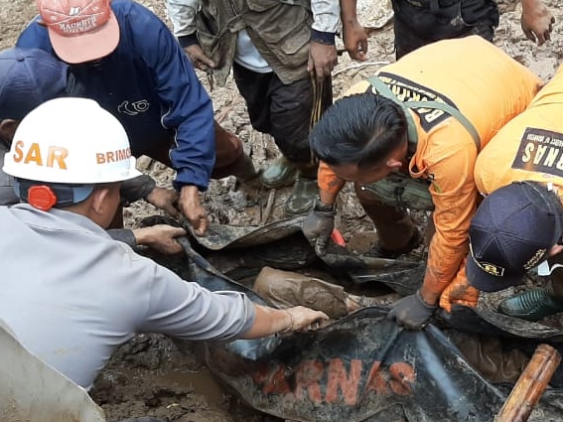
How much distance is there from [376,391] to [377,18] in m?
3.36

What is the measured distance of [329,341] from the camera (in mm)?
2919

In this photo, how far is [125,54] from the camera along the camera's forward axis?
130 inches

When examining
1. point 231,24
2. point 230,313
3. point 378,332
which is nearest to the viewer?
point 230,313

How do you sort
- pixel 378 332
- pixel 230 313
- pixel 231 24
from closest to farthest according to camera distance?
pixel 230 313
pixel 378 332
pixel 231 24

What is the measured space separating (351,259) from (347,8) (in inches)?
58.5

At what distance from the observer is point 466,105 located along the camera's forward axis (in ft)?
8.80

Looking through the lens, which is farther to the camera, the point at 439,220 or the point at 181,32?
the point at 181,32

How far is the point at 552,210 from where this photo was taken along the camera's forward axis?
2.23 meters

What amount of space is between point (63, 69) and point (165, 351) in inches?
54.5

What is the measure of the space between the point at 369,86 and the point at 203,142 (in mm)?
911

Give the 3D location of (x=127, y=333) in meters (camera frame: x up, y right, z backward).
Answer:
(-0.37, -0.47, -2.22)

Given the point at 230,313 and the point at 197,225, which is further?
the point at 197,225

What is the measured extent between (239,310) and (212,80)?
2.82 metres

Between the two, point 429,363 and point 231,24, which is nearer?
point 429,363

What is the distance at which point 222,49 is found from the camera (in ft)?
12.6

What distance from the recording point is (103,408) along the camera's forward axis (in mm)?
3100

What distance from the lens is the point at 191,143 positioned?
337 cm

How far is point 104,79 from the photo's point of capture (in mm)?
3350

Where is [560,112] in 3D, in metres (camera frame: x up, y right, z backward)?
(0.34, 0.95, -2.44)

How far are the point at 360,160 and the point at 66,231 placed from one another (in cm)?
105

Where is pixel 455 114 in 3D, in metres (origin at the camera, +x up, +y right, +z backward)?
(0.35, 0.64, -2.65)

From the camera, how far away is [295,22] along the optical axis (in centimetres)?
376
